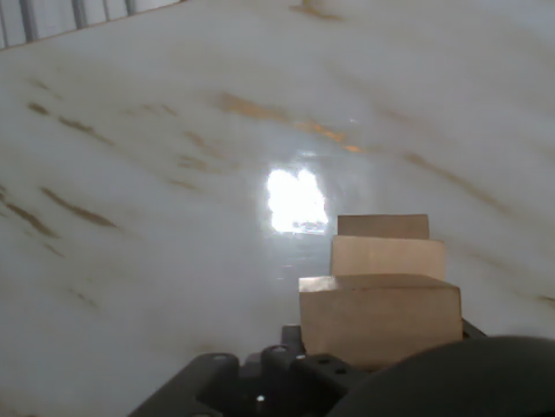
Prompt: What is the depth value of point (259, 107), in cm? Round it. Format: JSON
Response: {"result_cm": 41}

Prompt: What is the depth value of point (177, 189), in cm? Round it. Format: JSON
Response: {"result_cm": 41}

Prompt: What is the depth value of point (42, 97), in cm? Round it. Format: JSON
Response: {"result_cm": 43}

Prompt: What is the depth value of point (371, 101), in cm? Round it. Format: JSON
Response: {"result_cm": 41}

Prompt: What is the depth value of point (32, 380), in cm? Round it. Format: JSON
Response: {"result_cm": 40}

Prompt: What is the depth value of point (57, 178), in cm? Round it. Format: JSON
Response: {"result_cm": 42}

